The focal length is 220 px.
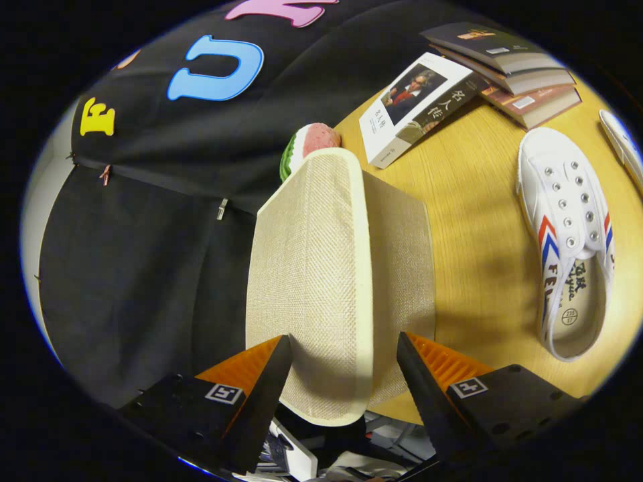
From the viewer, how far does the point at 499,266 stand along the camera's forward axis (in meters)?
0.179

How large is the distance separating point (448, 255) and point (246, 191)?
103.2 centimetres

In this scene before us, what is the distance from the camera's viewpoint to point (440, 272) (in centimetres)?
24.6

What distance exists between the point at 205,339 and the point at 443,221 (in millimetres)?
980

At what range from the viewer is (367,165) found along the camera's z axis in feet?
1.438

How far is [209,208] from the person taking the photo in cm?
103.1

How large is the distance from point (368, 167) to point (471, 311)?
36.7 centimetres

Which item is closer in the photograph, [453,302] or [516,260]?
[516,260]

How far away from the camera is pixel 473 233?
0.217m

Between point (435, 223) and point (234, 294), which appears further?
point (234, 294)

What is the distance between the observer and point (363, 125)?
0.419 m

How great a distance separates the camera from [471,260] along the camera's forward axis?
21.2 centimetres

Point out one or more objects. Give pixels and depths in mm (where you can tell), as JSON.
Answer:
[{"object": "wooden desk", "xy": [478, 248], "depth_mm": 207}, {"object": "single book", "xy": [418, 108], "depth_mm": 247}, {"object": "storage box", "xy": [324, 281]}, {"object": "white shoe", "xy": [568, 241]}]

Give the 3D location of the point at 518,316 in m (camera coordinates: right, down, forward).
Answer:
(0.197, 0.087, 0.141)

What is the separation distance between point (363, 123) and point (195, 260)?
2.985 feet

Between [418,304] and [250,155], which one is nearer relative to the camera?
[418,304]

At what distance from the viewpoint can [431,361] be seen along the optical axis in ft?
0.302

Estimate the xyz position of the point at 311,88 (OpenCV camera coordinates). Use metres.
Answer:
(-0.051, -0.564, 0.540)
